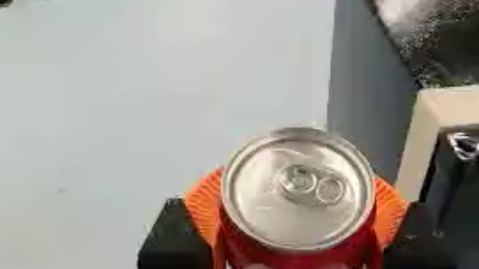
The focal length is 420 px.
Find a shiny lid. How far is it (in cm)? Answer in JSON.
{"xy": [297, 186], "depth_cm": 16.5}
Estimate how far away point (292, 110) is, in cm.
156.3
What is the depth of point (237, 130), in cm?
147.4
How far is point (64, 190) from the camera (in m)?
1.249
